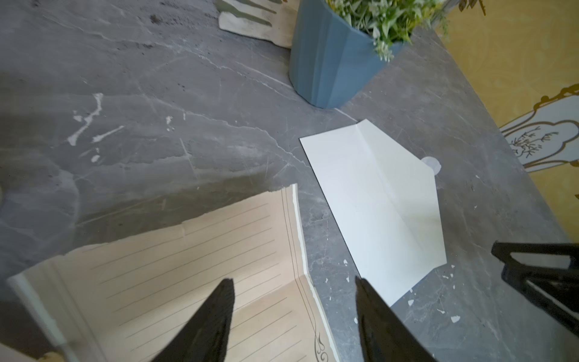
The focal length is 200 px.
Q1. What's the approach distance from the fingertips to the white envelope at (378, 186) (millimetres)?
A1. For the fingertips to be even with the white envelope, the arm must advance 193 mm.

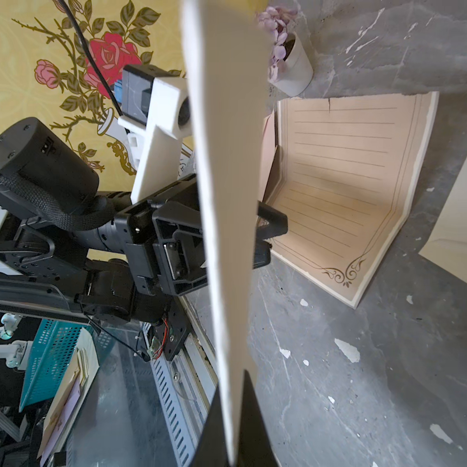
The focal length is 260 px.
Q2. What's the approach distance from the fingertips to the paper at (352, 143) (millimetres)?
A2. For the fingertips to be even with the paper at (352, 143), the arm must advance 229 mm.

